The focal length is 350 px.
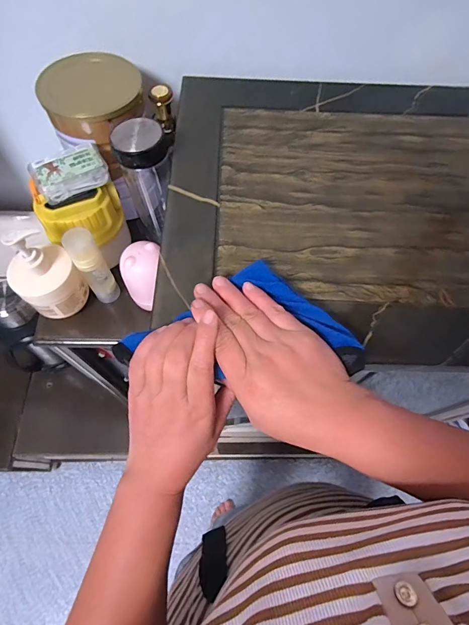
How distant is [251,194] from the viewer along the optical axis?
42.3 cm

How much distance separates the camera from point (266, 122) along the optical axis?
18.76 inches

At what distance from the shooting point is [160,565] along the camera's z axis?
30.7 cm

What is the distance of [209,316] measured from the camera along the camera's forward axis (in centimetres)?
30.3

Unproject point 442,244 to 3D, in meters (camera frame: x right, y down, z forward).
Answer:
(0.238, -0.078, 0.405)

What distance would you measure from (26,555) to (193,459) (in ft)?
4.218

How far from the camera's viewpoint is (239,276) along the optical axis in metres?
0.362

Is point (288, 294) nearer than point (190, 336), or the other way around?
point (190, 336)

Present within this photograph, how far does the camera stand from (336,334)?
0.322 meters

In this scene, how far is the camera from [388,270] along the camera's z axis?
1.269ft

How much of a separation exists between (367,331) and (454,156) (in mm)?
293

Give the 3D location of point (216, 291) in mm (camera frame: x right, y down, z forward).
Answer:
(-17, -21, 345)

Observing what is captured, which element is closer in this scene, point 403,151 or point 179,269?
point 179,269

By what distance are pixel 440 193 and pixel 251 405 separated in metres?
0.358

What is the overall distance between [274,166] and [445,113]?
0.273 meters

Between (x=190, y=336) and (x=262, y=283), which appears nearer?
(x=190, y=336)

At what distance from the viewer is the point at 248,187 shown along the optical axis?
42.8cm

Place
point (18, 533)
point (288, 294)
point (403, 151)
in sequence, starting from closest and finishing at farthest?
point (288, 294)
point (403, 151)
point (18, 533)

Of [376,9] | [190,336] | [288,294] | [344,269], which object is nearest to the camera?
[190,336]

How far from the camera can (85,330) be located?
558 millimetres

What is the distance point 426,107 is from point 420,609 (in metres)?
0.573

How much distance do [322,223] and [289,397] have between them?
21.8cm

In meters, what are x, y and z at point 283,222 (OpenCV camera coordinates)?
(0.056, -0.104, 0.409)
